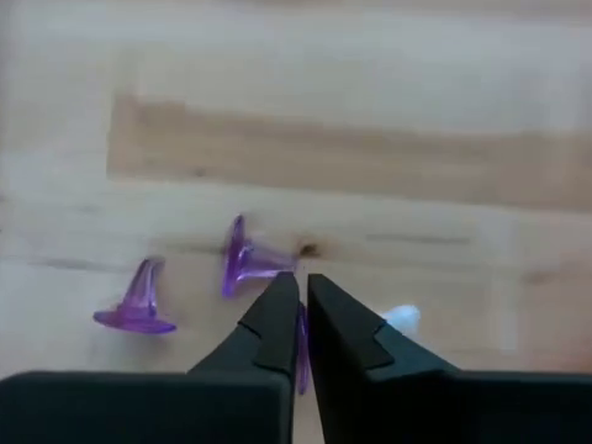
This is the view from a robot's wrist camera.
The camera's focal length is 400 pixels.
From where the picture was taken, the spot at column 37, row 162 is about 11.6 centimetres away.
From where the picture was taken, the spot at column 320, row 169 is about 12.0 centimetres away.
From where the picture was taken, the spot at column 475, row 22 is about 12.3 centimetres away.
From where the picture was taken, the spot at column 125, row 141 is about 11.7 centimetres away.
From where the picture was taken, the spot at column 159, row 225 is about 11.7 centimetres away.
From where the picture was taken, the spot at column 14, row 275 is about 11.5 centimetres away.
